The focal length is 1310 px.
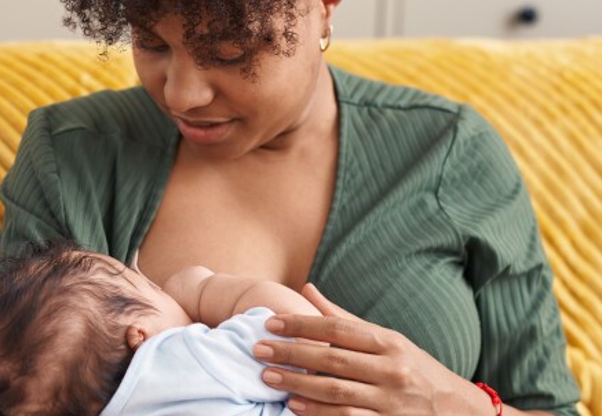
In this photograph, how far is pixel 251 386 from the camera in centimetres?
122

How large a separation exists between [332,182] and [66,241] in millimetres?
363

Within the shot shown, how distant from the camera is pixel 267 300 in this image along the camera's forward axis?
129 centimetres

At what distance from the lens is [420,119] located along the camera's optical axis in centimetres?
158

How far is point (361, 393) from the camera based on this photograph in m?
1.24

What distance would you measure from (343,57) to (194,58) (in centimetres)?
63

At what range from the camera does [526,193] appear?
62.8 inches

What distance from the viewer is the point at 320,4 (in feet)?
4.58

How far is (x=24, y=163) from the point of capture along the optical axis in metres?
1.47

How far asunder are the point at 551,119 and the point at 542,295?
1.35ft

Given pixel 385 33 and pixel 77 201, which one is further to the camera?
pixel 385 33

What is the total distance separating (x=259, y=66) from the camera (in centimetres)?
133

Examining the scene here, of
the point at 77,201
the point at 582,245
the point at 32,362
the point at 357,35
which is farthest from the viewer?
the point at 357,35

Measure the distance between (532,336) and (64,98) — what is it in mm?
686

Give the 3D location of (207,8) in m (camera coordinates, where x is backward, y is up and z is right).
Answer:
(-1.27, 0.19, -0.09)

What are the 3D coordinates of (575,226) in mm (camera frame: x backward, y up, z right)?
(-1817, -26, 377)

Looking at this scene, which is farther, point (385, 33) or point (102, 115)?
point (385, 33)

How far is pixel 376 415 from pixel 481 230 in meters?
0.31

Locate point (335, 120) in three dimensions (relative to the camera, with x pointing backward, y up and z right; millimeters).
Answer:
(-1580, 105, 41)

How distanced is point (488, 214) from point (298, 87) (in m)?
0.29

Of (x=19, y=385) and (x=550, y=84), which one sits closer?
(x=19, y=385)

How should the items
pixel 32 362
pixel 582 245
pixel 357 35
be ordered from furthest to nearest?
1. pixel 357 35
2. pixel 582 245
3. pixel 32 362

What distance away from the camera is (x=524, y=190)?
1.59m
